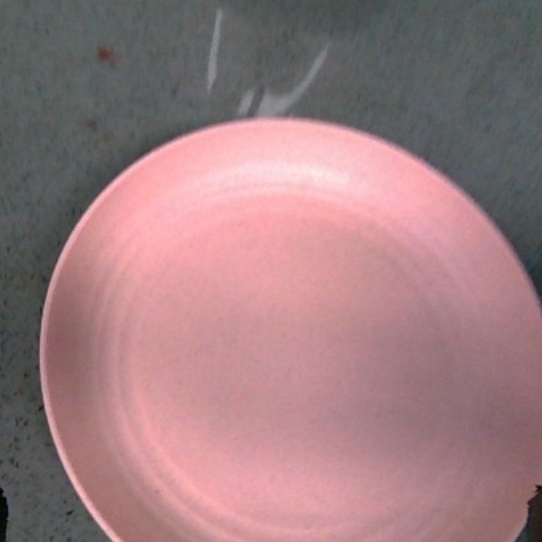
Along the direction of approach, how far does the pink plate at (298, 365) lie ahead of the tips? Reply in plain English. -> Along where the gripper points, the separation between its tips and the pink plate is 0.172m.
Is the pointing axis of your fingers within 0.038m of the pink plate? Yes or no? -> no
